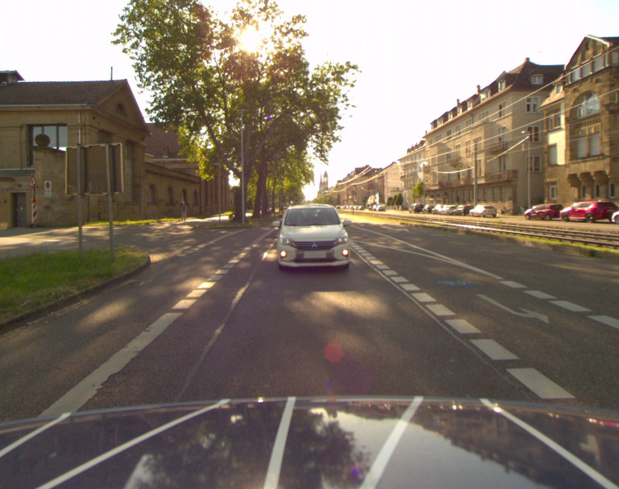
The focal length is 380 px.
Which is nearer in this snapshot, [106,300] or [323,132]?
[106,300]

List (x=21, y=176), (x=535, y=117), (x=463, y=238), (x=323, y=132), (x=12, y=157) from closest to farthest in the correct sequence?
(x=463, y=238) < (x=21, y=176) < (x=12, y=157) < (x=323, y=132) < (x=535, y=117)

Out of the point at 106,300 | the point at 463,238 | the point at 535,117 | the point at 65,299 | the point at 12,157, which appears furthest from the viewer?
the point at 535,117

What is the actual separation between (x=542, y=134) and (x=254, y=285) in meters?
51.0

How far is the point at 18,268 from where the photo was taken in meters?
8.25

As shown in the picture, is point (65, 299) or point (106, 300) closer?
point (65, 299)

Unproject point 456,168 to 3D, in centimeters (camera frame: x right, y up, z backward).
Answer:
(2437, 1297, -6349)

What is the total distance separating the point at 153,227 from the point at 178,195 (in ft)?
70.3

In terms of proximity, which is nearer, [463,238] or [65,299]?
[65,299]

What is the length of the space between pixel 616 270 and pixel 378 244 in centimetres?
701

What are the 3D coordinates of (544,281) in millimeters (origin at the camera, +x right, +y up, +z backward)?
(4547, -678, -7687)

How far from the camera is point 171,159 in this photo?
52.0 m

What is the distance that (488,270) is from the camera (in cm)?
884

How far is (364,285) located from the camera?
24.9 ft

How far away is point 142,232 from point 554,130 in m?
40.9

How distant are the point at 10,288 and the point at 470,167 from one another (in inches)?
2441

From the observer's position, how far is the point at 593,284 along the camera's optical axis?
7.30 meters

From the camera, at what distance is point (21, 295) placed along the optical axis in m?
6.14

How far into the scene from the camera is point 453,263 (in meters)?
9.82

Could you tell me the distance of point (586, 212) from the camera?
2974cm

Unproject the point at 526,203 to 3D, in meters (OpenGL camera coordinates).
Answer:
(26.54, 5.26, -47.49)

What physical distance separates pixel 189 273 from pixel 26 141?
76.0ft

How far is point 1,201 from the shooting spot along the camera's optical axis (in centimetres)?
2005
